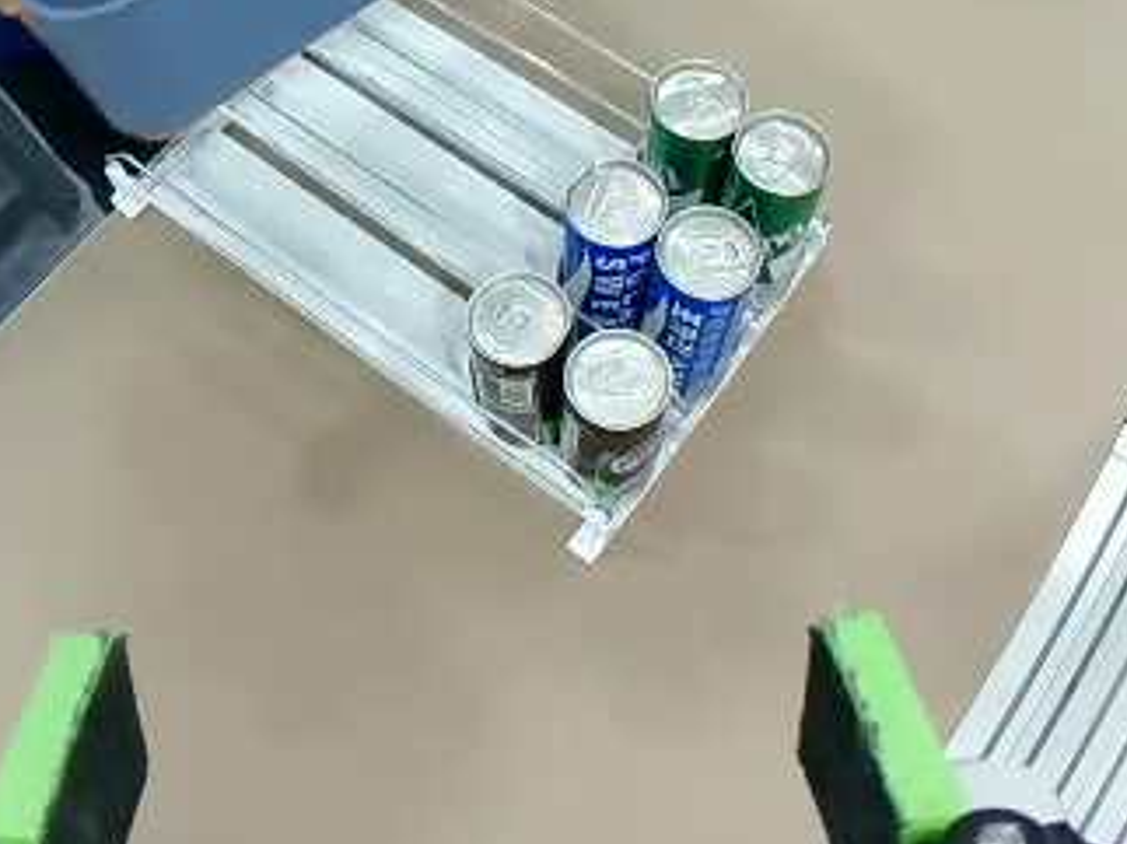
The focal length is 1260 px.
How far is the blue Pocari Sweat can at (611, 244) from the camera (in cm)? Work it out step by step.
Physical span ≈ 4.5 cm
Edges: (566, 241), (657, 248)
Span in pixels = √((657 − 566)² + (248 − 241)²) = 91 px
Distance from the camera = focal length × physical span ÷ span in pixels = 1260 × 4.5 ÷ 91 = 62.3 cm
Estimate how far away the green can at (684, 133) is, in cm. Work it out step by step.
Physical span ≈ 4.3 cm
Edges: (650, 129), (733, 139)
Span in pixels = √((733 − 650)² + (139 − 129)²) = 84 px
Distance from the camera = focal length × physical span ÷ span in pixels = 1260 × 4.3 ÷ 84 = 64.5 cm
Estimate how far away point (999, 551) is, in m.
0.666
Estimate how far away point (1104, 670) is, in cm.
75.6
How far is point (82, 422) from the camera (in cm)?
72.6
